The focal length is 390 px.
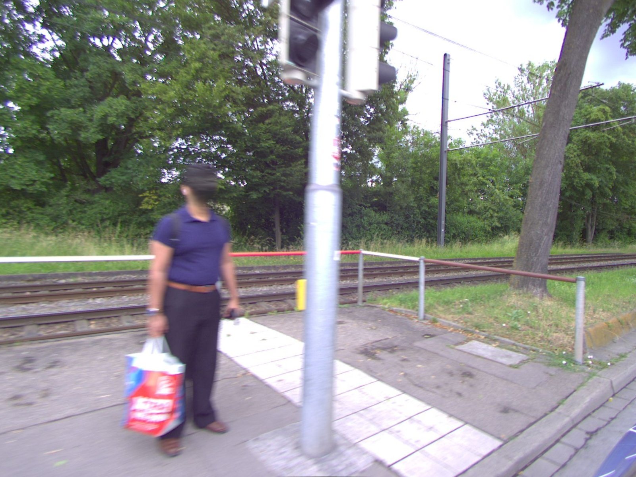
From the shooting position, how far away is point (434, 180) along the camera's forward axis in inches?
988

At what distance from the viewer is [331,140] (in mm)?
2515

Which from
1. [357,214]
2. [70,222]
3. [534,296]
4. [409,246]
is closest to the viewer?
[534,296]

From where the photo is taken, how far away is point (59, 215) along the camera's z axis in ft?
52.3

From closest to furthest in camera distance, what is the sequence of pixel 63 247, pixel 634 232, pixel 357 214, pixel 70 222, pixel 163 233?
pixel 163 233, pixel 63 247, pixel 70 222, pixel 357 214, pixel 634 232

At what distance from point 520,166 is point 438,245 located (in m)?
16.4

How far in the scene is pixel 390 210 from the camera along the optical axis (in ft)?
78.3

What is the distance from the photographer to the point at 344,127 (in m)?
2.51

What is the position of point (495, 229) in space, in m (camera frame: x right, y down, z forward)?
(12.97, -0.61, 28.60)

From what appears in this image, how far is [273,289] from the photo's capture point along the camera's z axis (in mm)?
9615

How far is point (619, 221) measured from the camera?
37909 millimetres

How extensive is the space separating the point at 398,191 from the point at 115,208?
15.0 meters

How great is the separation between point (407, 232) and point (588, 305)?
17931 mm

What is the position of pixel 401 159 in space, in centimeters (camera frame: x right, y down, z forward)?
(503, -458, 2363)

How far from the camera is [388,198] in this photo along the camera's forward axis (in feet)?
80.4

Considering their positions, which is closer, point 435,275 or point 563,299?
point 563,299

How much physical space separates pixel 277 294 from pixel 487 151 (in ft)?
92.3

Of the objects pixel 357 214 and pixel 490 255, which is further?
pixel 357 214

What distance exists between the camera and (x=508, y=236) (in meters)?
26.0

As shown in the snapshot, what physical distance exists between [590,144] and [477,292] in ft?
106

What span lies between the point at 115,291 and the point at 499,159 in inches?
1369

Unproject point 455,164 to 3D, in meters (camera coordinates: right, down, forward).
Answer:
(8.55, -4.43, 24.27)

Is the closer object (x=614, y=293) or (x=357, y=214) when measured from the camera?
(x=614, y=293)
